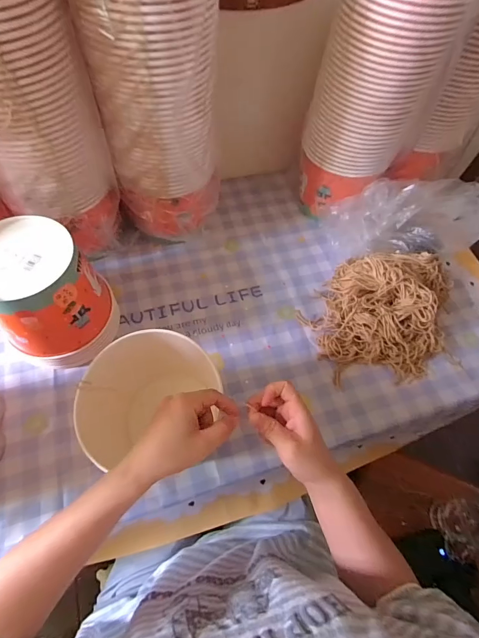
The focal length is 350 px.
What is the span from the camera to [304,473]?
0.36 meters

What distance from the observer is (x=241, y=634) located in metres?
0.28

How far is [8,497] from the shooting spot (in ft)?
1.48

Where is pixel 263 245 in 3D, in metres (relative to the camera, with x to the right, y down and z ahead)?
(0.048, -0.145, 0.677)

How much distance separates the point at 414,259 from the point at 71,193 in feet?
1.85

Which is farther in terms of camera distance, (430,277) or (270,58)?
(270,58)

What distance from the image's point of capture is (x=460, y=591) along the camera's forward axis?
2.240 feet

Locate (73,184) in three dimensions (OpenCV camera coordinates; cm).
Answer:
(-23.2, -18.8, 47.9)

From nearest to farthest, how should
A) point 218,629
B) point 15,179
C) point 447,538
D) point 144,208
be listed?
point 218,629 → point 15,179 → point 144,208 → point 447,538

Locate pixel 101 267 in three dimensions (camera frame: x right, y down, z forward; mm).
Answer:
(-253, -95, 631)

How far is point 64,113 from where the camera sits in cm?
40.8

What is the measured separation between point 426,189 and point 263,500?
0.60 m

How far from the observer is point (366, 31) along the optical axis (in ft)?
1.39

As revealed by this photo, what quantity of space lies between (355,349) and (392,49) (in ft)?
1.34

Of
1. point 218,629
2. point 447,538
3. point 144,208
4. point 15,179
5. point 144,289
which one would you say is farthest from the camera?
point 447,538

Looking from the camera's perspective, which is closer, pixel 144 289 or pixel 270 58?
pixel 144 289

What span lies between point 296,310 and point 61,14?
0.49 m

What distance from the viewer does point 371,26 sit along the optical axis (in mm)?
418

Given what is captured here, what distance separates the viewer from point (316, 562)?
1.748 feet

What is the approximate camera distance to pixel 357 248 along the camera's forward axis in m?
0.64

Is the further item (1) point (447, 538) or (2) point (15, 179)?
(1) point (447, 538)

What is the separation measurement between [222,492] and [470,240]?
0.65 m

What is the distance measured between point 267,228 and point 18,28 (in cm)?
47.1
